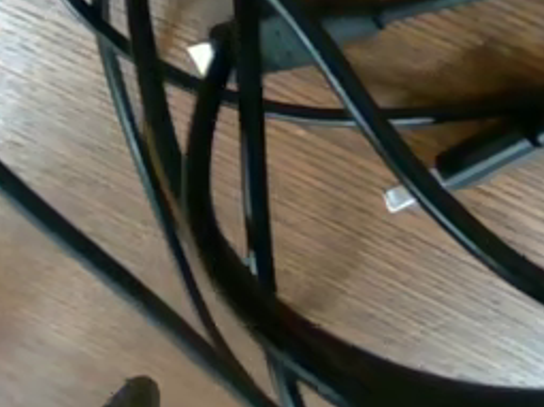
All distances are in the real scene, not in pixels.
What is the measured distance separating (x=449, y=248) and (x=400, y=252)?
0.43 inches

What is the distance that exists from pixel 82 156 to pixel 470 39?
0.098 meters

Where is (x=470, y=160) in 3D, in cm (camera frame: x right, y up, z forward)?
(3.8, 0.8, 13.2)

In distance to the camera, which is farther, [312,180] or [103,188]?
[103,188]

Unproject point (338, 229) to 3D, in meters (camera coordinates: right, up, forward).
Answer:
(0.015, -0.006, 0.156)

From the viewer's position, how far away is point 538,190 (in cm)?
13.4

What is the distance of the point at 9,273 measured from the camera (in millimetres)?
207

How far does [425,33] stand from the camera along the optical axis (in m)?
0.126

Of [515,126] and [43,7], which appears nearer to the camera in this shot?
[515,126]

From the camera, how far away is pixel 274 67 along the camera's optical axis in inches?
5.37

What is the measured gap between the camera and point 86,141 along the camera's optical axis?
0.169m

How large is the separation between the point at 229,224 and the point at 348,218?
0.030m

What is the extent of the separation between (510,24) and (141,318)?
125 mm

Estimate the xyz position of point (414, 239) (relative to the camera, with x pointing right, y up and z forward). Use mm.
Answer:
(31, -8, 150)

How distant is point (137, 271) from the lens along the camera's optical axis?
187 millimetres

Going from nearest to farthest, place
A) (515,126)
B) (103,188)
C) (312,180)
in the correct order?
(515,126)
(312,180)
(103,188)

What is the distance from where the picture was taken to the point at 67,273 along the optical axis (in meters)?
0.198

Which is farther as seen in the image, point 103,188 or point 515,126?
point 103,188

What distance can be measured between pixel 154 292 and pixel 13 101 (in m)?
0.061

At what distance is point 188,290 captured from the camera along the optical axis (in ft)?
0.596

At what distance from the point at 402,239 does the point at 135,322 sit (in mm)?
85

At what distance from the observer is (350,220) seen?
15.4 cm

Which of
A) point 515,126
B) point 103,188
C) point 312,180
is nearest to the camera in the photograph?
point 515,126
